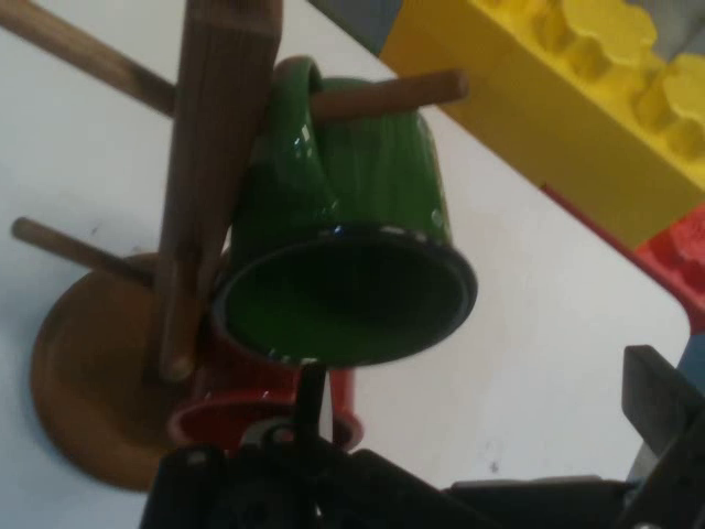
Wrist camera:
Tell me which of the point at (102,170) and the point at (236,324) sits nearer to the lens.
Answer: point at (236,324)
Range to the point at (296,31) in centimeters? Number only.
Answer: 56.6
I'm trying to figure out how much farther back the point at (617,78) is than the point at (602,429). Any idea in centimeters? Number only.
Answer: 32.9
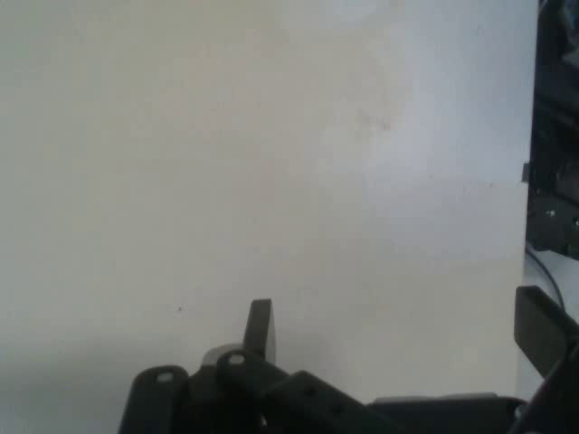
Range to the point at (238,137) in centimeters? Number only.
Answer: 32.8
